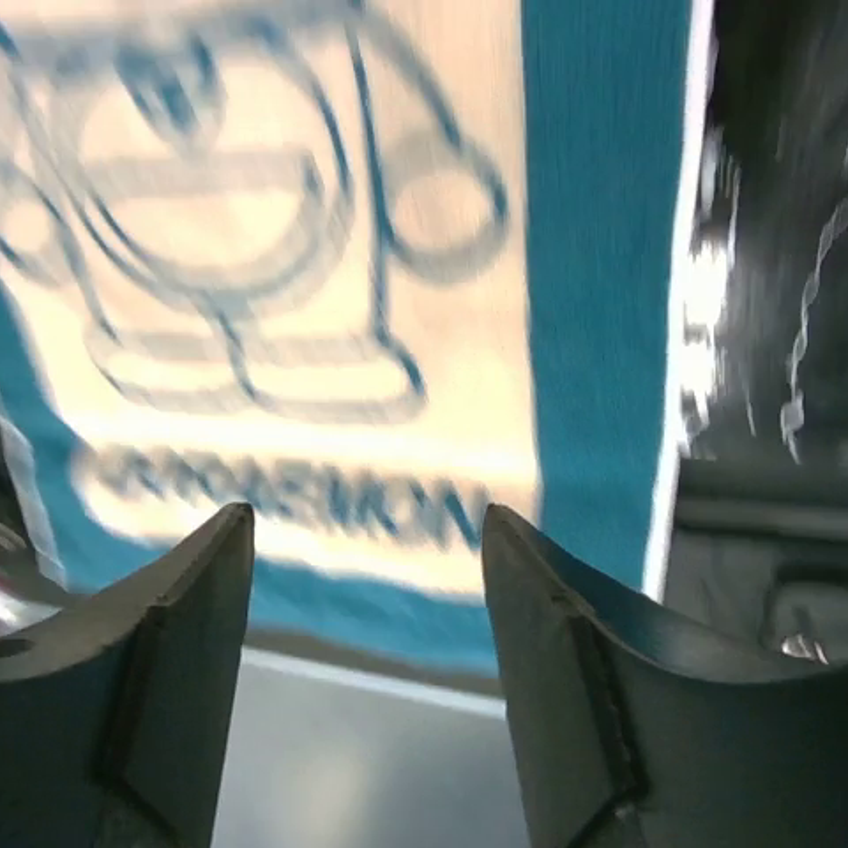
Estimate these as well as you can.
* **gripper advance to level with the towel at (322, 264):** 14.3cm
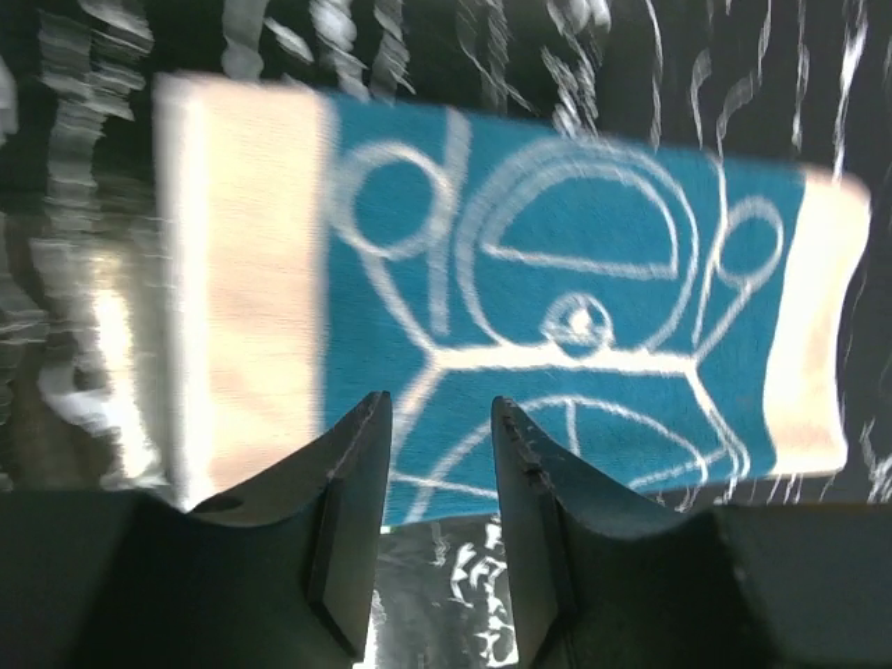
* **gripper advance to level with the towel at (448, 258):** 9.7cm
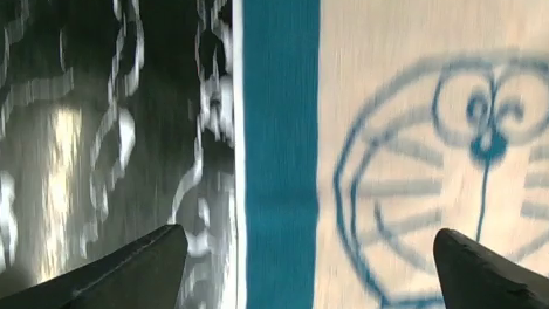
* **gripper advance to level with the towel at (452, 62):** 17.7cm
